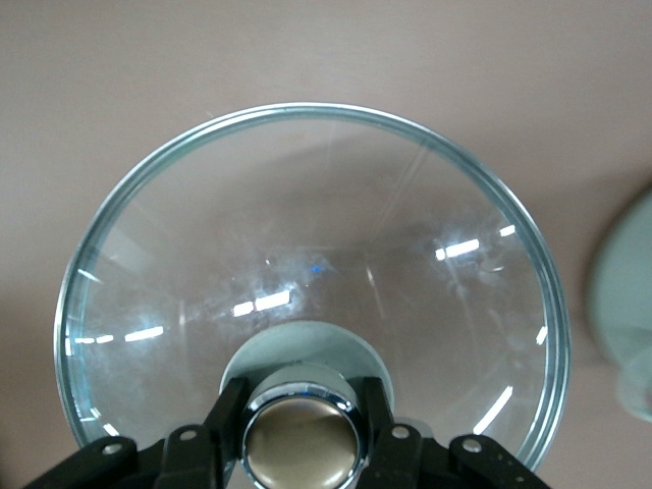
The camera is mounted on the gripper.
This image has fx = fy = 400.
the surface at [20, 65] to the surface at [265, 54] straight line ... 21.9 centimeters
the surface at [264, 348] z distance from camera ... 16.8 centimeters
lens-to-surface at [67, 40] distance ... 34.1 centimeters
